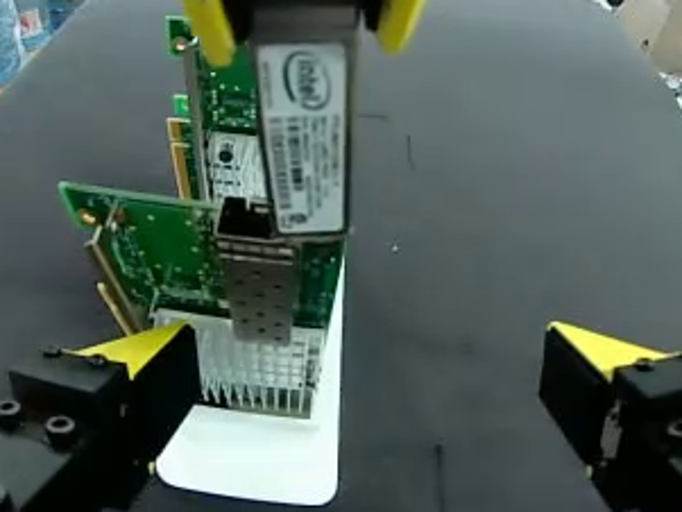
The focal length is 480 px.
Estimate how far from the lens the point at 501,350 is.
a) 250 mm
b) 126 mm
a)
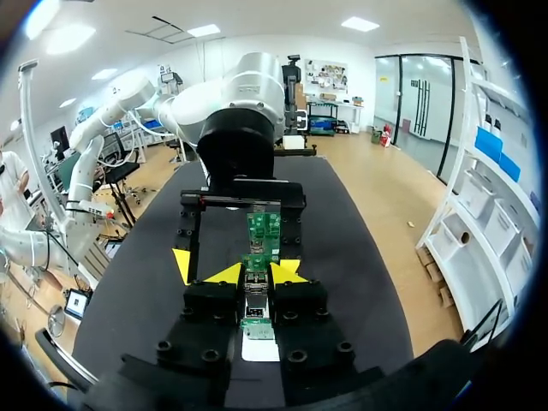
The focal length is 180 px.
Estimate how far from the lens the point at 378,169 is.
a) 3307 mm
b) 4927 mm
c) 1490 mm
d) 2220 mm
d)
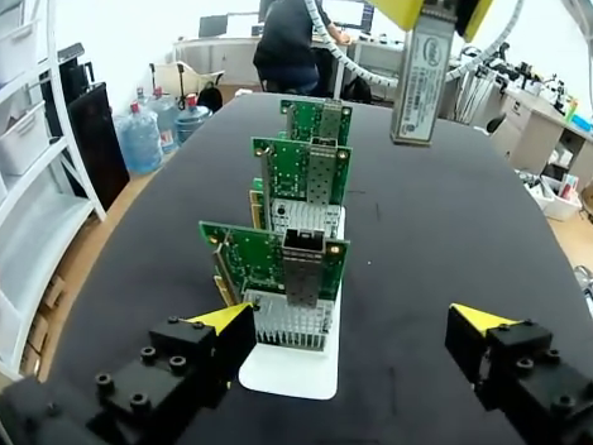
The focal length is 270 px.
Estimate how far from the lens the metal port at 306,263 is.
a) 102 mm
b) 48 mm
a)
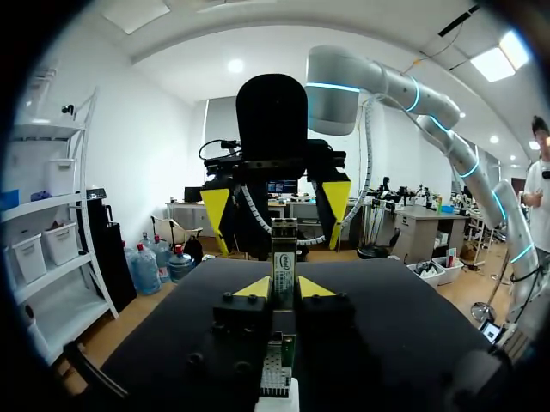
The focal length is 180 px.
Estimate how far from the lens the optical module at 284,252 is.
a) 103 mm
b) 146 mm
a)
